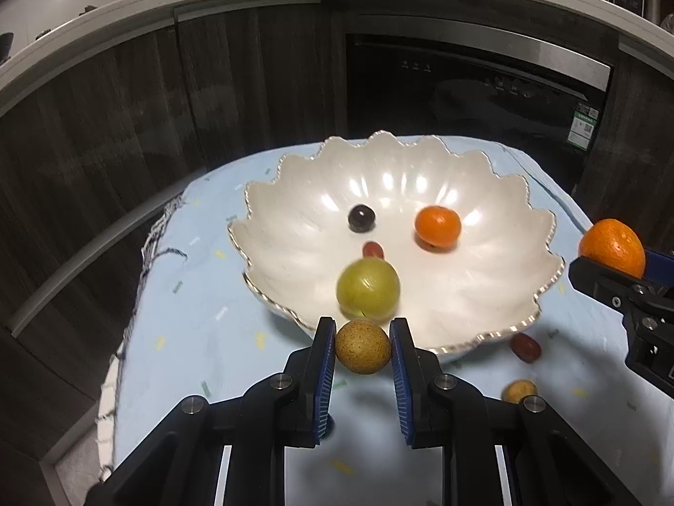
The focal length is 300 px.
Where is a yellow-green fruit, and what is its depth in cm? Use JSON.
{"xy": [361, 344], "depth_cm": 10.8}
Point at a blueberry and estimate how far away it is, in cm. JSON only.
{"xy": [361, 218], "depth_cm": 29.4}
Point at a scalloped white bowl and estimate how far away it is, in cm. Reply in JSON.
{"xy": [474, 294], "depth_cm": 24.2}
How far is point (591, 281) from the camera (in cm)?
11.6
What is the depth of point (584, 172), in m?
0.424
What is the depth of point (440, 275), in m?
0.262
